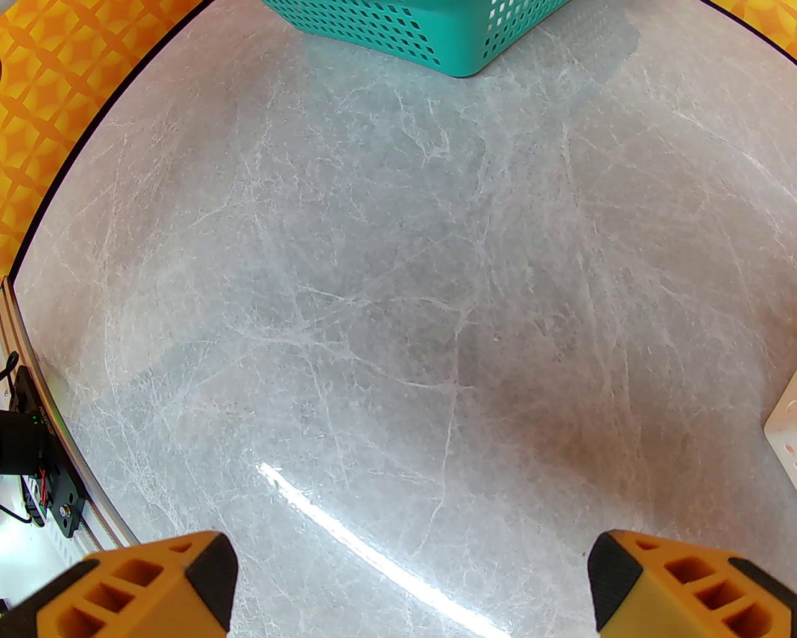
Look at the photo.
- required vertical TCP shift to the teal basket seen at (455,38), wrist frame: Up 15.2 cm.
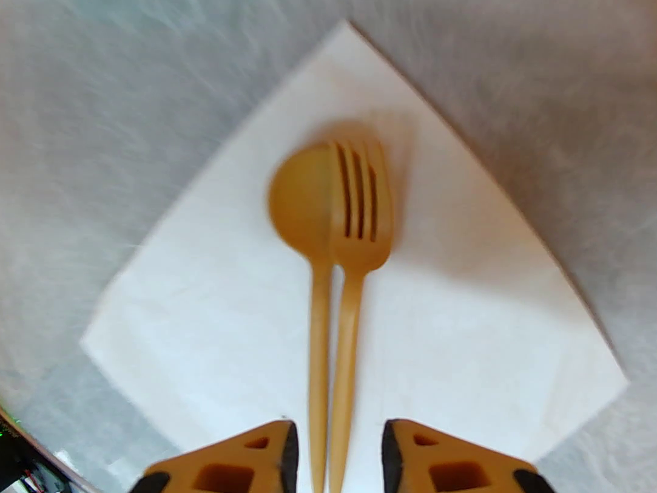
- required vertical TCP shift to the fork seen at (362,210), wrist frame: Up 2.5 cm.
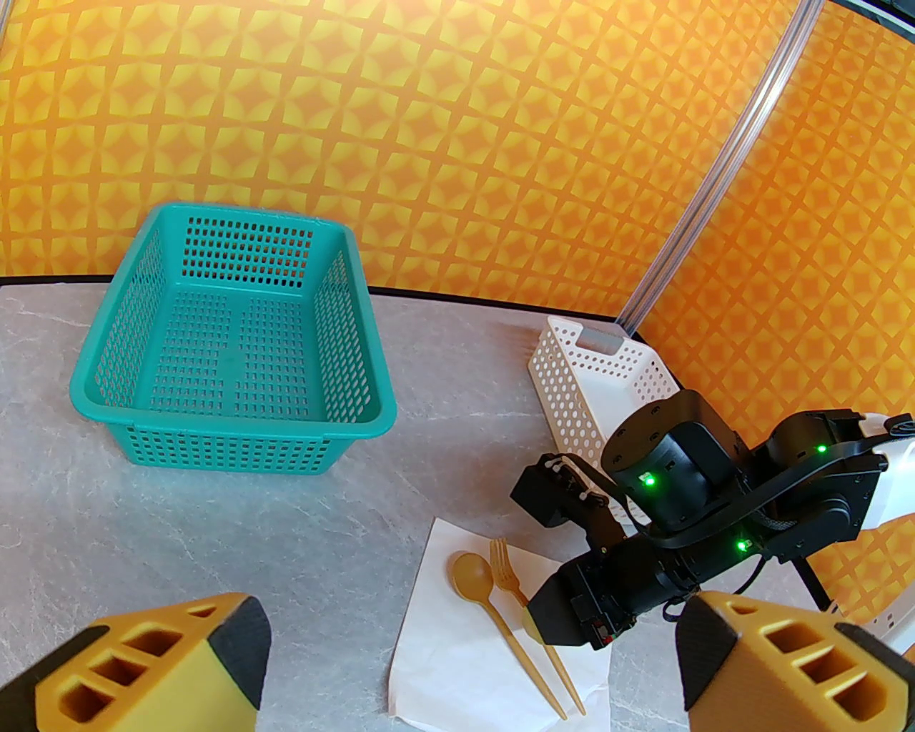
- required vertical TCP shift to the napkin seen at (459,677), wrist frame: Down 27.2 cm.
